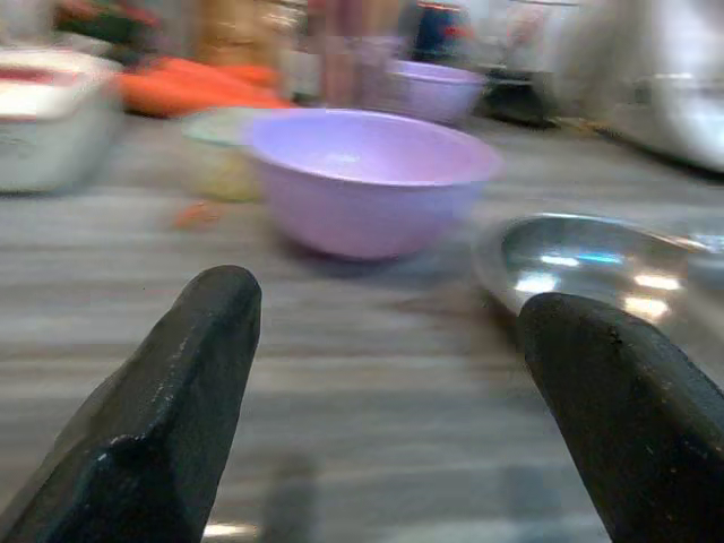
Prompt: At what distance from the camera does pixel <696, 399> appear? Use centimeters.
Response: around 6.1 centimeters

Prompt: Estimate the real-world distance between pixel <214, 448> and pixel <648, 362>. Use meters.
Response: around 0.068 meters

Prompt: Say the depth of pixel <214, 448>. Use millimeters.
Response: around 74 millimeters

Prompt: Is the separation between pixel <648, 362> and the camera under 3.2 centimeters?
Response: no

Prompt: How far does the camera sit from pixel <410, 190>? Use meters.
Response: around 0.208 meters

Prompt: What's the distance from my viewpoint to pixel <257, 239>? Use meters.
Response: around 0.270 meters

